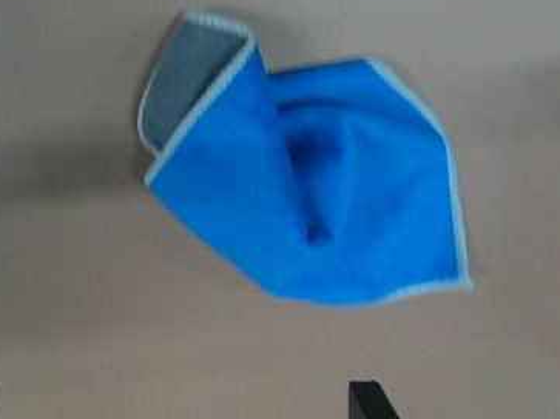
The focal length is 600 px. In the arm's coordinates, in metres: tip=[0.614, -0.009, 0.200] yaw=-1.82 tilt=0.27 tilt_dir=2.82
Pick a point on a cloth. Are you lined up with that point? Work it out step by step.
Cloth: pixel (318, 188)
Spot straight below the gripper: (197, 168)
Gap right in the picture: about 0.065 m
Gap up in the picture: about -0.011 m
Picture right, in the arm's axes = (cos(yaw), sin(yaw)) = (cos(-1.82), sin(-1.82)) = (-0.247, -0.969)
Picture up, in the arm's axes = (-sin(yaw), cos(yaw)) = (0.969, -0.247)
Move = gap right * picture right + gap up * picture up = 0.065 * (-0.247, -0.969) + (-0.011) * (0.969, -0.247) = (-0.027, -0.060) m
New position = tip + move = (0.614, -0.009) + (-0.027, -0.060) = (0.587, -0.069) m
Length of the move = sqrt((-0.027)^2 + (-0.060)^2) = 0.066 m
Lined up (within 0.02 m)? 0.066 >= 0.02, so no
